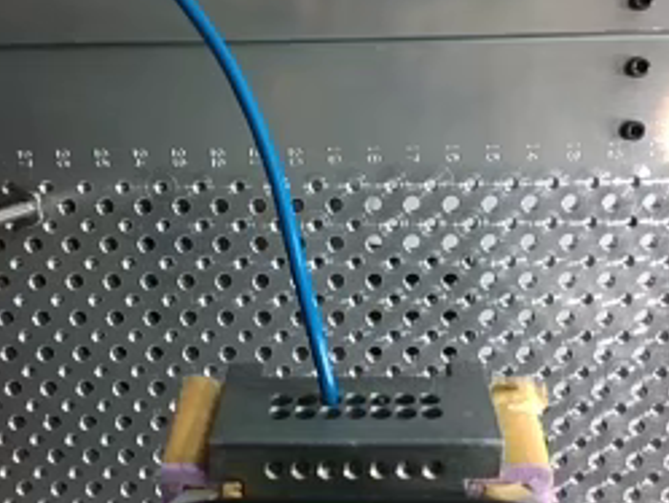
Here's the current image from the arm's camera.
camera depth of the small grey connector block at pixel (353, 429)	11.0 cm.
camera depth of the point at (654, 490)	43.5 cm.
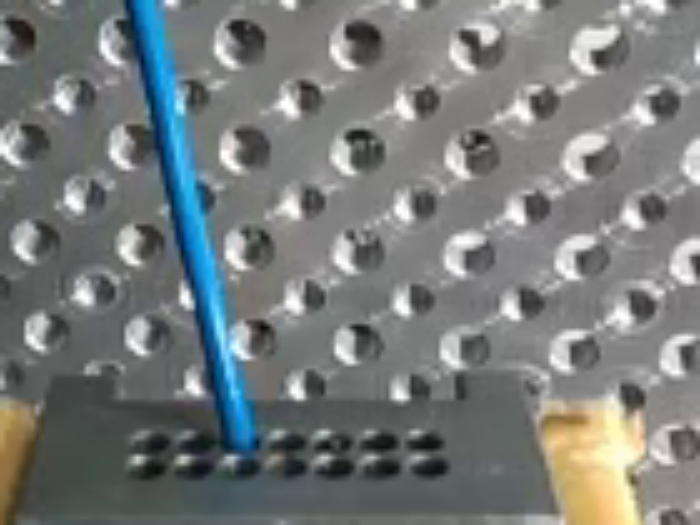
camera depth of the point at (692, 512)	29.8 cm.
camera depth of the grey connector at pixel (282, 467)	11.6 cm.
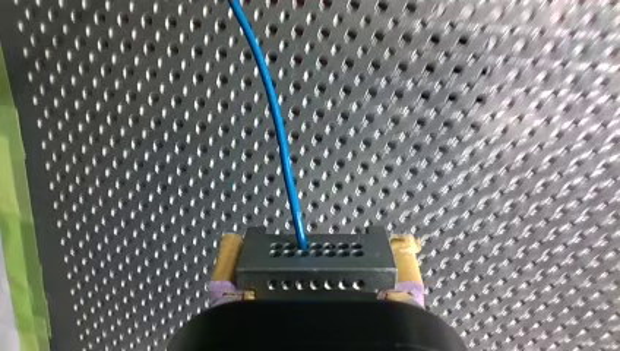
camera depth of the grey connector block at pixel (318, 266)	10.9 cm.
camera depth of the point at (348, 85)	34.1 cm.
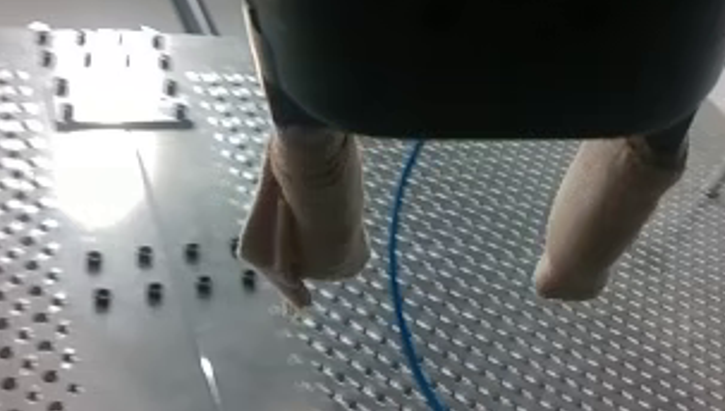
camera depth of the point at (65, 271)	46.4 cm.
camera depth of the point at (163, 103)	59.8 cm.
